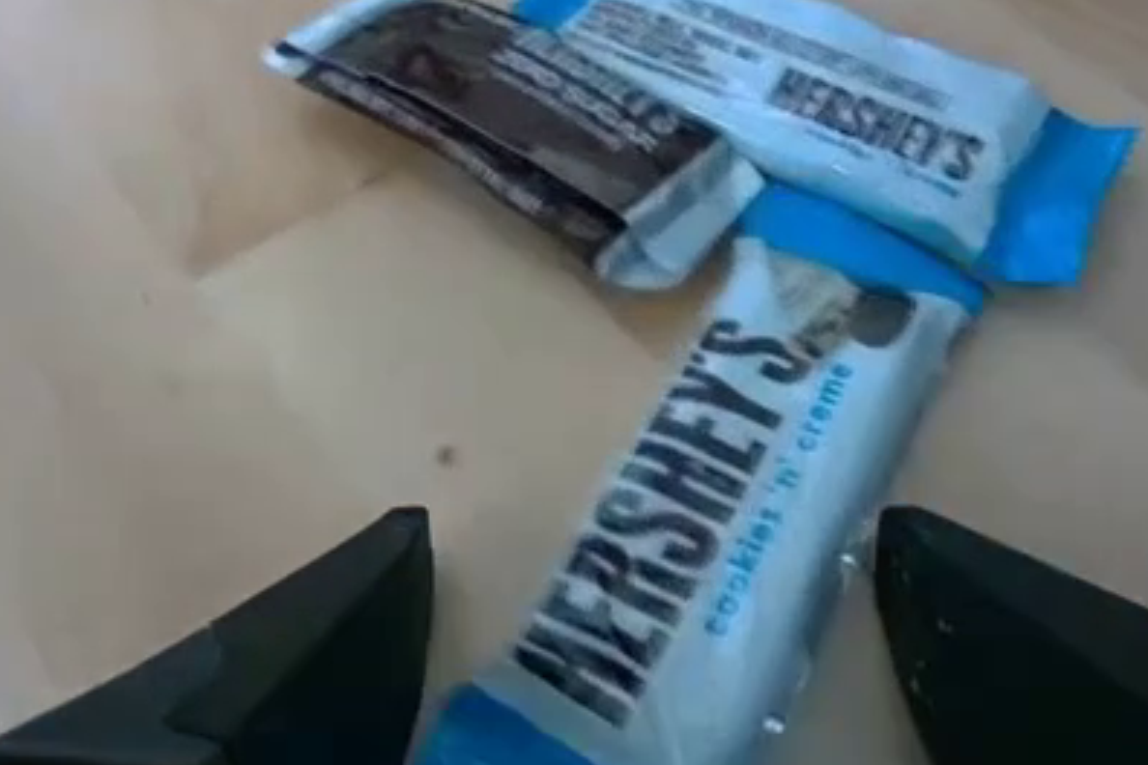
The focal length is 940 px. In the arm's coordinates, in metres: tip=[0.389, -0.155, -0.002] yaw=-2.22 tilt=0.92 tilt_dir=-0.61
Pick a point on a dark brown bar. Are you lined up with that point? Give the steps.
Dark brown bar: at (505, 99)
Spot straight below the gripper: (660, 546)
Error right in the picture ≈ -0.019 m
Error up in the picture ≈ 0.063 m
Picture right, in the arm's axes = (cos(yaw), sin(yaw)) = (cos(-2.22), sin(-2.22)) = (-0.605, -0.797)
Picture up, in the arm's axes = (-sin(yaw), cos(yaw)) = (0.797, -0.605)
Move = error right × picture right + error up × picture up = -0.019 × (-0.605, -0.797) + 0.063 × (0.797, -0.605) = (0.062, -0.023) m
Goal = tip + move = (0.389, -0.155) + (0.062, -0.023) = (0.451, -0.178) m
Length of the move = √(0.062² + (-0.023)²) = 0.066 m
Lined up (within 0.02 m)? 0.066 ≥ 0.02, so no
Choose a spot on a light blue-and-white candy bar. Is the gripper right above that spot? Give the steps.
Light blue-and-white candy bar: at (720, 508)
Spot straight below the gripper: (660, 546)
Error right in the picture ≈ 0.006 m
Error up in the picture ≈ 0.002 m
Picture right, in the arm's axes = (cos(yaw), sin(yaw)) = (cos(-2.22), sin(-2.22)) = (-0.605, -0.797)
Picture up, in the arm's axes = (-sin(yaw), cos(yaw)) = (0.797, -0.605)
Move = error right × picture right + error up × picture up = 0.006 × (-0.605, -0.797) + 0.002 × (0.797, -0.605) = (-0.002, -0.006) m
Goal = tip + move = (0.389, -0.155) + (-0.002, -0.006) = (0.387, -0.161) m
Length of the move = √((-0.002)² + (-0.006)²) = 0.006 m
Lined up (within 0.02 m)? 0.006 < 0.02, so yes
